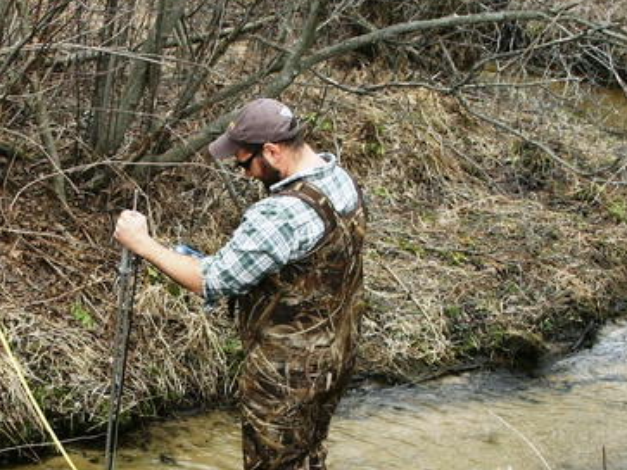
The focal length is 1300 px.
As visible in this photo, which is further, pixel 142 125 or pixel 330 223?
pixel 142 125

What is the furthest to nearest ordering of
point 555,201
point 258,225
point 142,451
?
point 555,201 > point 142,451 > point 258,225

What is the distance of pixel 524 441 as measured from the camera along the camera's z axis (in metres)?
7.03

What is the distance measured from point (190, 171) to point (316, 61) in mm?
1265

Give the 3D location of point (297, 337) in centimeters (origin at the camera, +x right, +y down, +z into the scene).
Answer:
(-6, 39, 488)

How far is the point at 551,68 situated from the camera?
10.5m

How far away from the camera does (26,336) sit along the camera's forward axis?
679cm

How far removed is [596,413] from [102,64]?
3.49 m

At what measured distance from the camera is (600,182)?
9.18m

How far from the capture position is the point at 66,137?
7.62 metres

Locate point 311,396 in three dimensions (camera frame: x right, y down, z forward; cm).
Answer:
(-1, 62, 495)

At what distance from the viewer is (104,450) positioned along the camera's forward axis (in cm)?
664

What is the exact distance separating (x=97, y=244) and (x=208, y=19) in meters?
1.60

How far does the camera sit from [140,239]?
15.3 ft

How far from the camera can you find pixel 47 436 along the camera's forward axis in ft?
21.5

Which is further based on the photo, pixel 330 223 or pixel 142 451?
pixel 142 451

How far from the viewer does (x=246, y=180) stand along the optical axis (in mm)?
8250

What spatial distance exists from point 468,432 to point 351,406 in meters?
0.67

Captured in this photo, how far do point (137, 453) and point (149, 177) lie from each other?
6.14ft

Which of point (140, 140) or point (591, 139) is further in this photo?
point (591, 139)

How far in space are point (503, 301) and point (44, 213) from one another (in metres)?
3.04

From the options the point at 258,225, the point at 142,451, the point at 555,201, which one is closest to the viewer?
the point at 258,225

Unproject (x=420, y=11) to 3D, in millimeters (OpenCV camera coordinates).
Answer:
(734, -1559, 9442)
